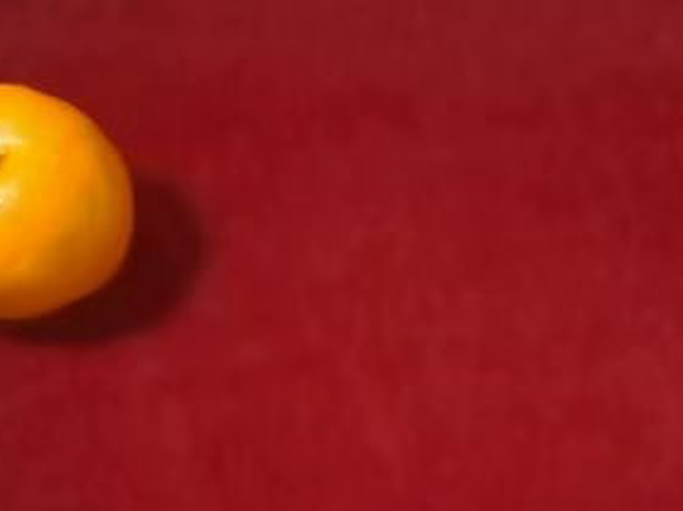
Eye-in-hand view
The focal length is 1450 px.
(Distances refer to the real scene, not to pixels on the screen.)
Compute the norm of the vector from pixel [172, 396] to pixel [54, 461]. 4.2 cm
i need the depth for pixel [172, 396] 47.2 cm
Measure pixel [438, 30] to pixel [177, 449], straight line. 19.1 cm
need distance pixel [404, 27] to pixel [464, 220] 8.9 cm
Tell me the distance between the camera and pixel [404, 27]. 55.0 cm
pixel [177, 449] further from lens than pixel [438, 30]
Answer yes or no. no
